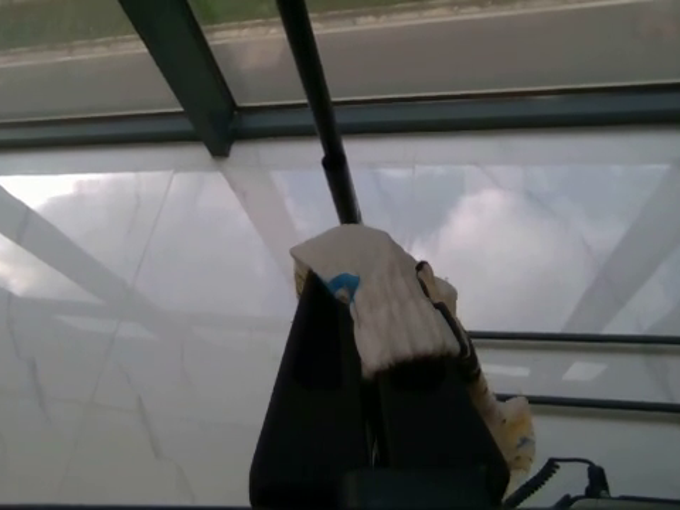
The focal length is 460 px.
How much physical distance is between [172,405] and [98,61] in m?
1.142

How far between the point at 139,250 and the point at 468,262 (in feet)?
3.339

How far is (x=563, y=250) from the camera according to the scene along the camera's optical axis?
4.053ft

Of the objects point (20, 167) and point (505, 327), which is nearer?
point (505, 327)

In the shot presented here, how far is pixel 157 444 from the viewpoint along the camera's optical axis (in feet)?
3.763

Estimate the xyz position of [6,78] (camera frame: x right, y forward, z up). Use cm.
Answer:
(-122.2, 159.6, 64.8)

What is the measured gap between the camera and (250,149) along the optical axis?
61.75 inches

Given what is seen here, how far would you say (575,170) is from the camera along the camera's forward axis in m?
1.329

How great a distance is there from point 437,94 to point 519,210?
0.445 metres

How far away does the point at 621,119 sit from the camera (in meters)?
1.345

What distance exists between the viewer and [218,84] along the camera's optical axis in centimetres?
145.0

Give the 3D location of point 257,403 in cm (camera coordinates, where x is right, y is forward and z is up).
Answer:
(-21.2, 116.3, -37.8)

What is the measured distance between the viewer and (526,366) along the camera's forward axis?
1117 mm

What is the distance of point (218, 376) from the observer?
122.0 centimetres

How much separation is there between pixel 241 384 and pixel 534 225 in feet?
2.927

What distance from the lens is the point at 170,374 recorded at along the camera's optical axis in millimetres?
1240

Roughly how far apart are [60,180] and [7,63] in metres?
0.430

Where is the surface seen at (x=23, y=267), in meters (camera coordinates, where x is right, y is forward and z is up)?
(-1.090, 1.507, -0.041)

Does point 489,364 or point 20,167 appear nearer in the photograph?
point 489,364

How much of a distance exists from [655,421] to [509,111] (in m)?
0.882
